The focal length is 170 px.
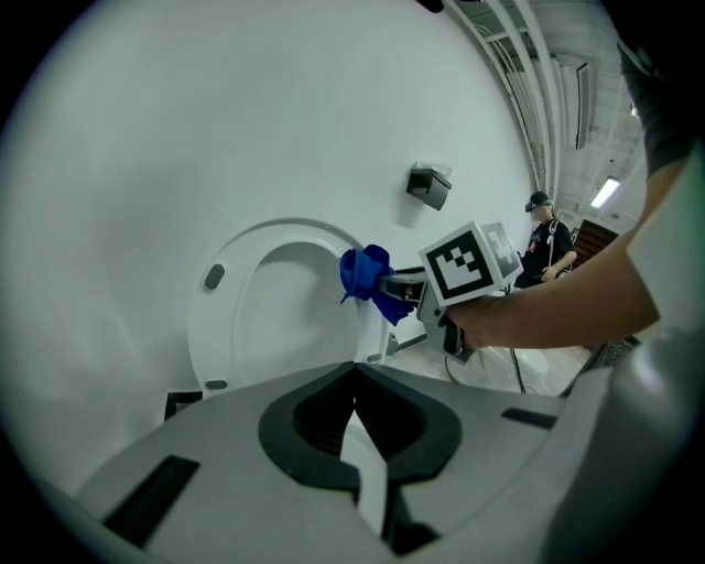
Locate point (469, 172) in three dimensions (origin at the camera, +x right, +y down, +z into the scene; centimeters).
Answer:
(69.7, -66.0, 77.9)

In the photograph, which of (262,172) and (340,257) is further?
(262,172)

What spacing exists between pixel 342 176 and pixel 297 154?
15.0cm

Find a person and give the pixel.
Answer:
(545,237)

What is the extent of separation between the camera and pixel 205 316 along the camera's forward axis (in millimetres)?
193

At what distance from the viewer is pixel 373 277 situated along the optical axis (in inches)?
10.67

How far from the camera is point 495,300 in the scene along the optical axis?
0.15 meters

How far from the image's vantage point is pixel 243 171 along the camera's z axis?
0.34 meters

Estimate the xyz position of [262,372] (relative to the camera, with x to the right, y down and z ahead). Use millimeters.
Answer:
(-172, 172, 267)

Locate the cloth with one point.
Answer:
(369,281)

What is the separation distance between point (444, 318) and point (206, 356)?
13.75 inches

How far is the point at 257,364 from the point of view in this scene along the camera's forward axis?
0.851 feet

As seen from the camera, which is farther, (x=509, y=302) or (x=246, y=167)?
(x=246, y=167)

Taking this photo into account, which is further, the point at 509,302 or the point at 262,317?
the point at 262,317

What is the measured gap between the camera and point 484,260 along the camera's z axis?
0.12m

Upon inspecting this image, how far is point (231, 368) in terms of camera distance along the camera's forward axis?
23.0cm

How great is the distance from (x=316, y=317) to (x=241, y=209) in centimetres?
36.0

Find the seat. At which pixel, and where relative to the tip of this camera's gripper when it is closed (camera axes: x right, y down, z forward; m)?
(232, 321), offset (-0.191, 0.007, 0.106)

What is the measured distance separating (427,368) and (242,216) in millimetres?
1322

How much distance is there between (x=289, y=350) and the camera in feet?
0.96
